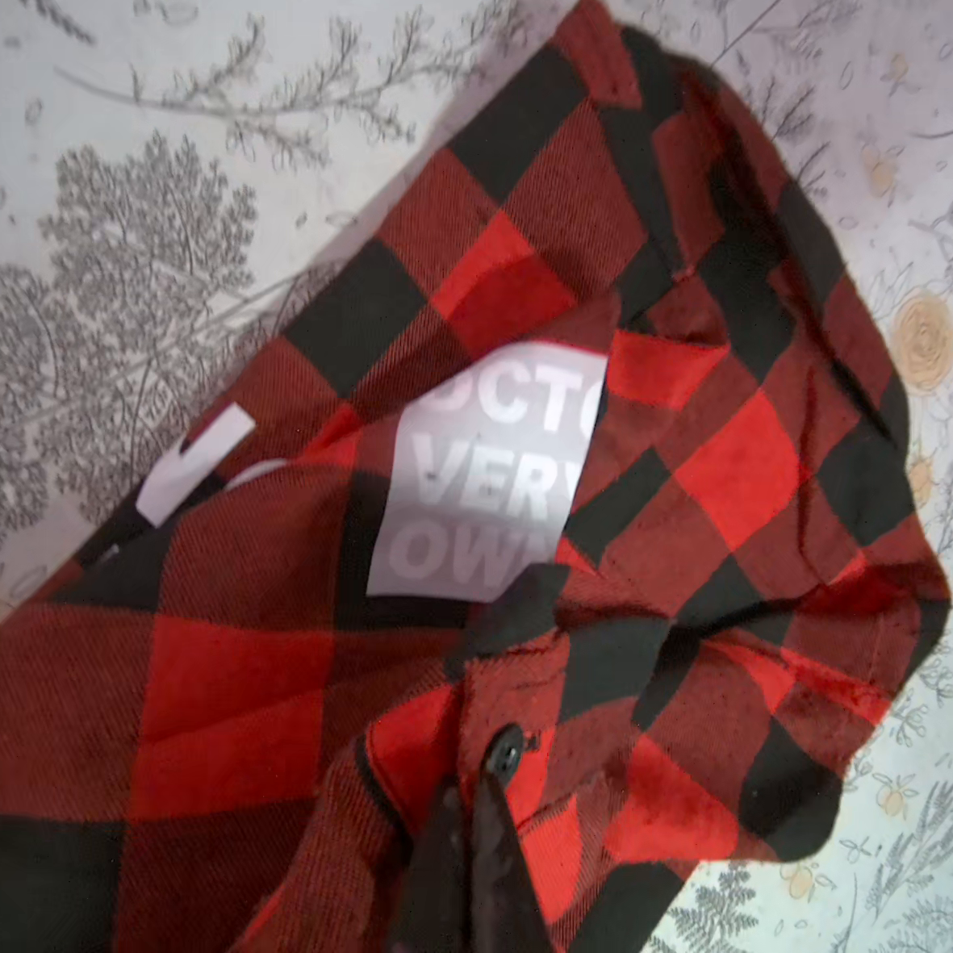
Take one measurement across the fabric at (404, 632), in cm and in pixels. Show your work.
True span ~ 20.8 cm
Edges: (198, 424), (670, 900)
Span in pixels = sqrt((670 - 198)**2 + (900 - 424)**2) = 670 px
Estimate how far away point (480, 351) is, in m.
0.159
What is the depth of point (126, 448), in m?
0.141
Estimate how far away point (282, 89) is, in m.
0.146
